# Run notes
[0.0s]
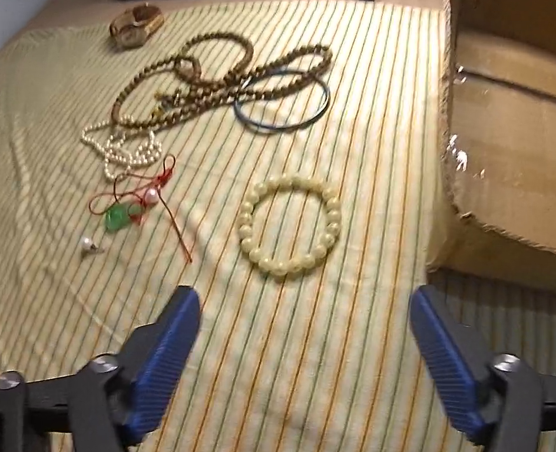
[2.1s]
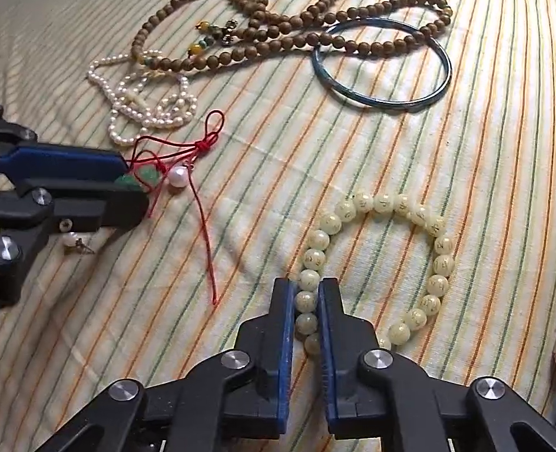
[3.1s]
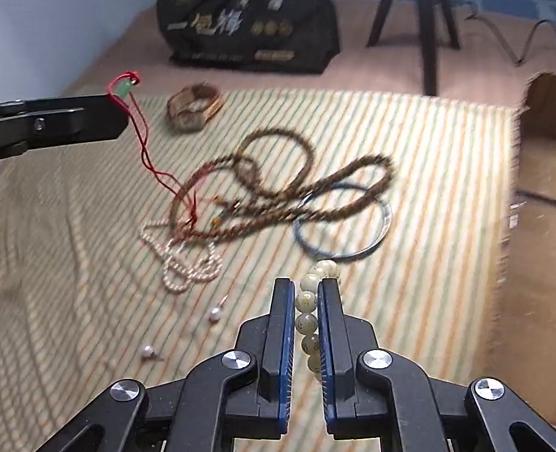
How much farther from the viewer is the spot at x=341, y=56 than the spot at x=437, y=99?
3.4 inches
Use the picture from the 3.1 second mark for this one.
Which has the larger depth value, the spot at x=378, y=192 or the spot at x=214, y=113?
the spot at x=214, y=113
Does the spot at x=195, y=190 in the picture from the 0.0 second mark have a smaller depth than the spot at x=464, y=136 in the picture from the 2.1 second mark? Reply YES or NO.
NO
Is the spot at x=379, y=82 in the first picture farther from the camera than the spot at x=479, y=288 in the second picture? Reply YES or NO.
YES
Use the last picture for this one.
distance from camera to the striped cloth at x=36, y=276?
11.5 inches
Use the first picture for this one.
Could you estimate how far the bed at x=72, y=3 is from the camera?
16.6 inches
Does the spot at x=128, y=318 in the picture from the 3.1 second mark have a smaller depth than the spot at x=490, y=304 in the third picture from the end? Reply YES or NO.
NO
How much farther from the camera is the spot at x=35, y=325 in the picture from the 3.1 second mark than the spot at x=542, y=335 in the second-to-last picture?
6.2 inches
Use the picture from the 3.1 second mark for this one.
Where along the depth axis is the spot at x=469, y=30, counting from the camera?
14.9 inches
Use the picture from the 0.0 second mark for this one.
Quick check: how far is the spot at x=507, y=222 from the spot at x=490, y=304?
1.9 inches
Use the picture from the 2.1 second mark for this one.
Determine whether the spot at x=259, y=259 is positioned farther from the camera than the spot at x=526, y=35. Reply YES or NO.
NO
